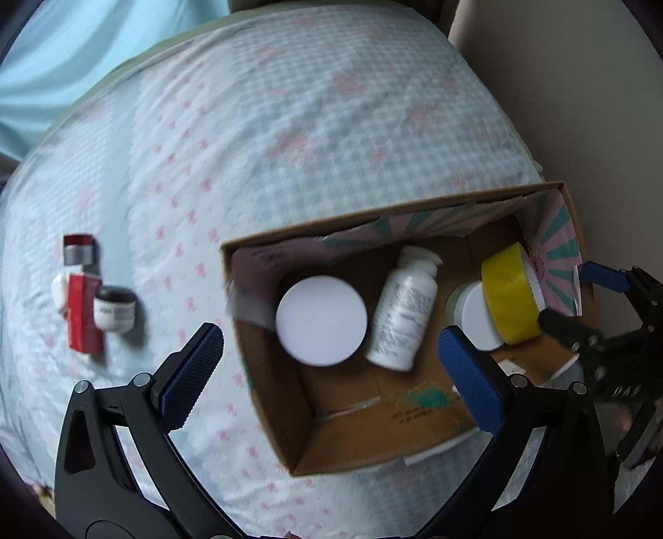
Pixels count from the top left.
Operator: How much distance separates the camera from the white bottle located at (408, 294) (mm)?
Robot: 202mm.
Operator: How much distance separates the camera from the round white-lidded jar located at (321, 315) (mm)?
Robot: 186mm.
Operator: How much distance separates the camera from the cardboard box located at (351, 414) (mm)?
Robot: 203mm.
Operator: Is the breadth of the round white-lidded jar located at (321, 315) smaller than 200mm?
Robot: Yes.
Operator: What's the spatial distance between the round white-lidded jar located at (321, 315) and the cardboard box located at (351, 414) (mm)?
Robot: 107mm.
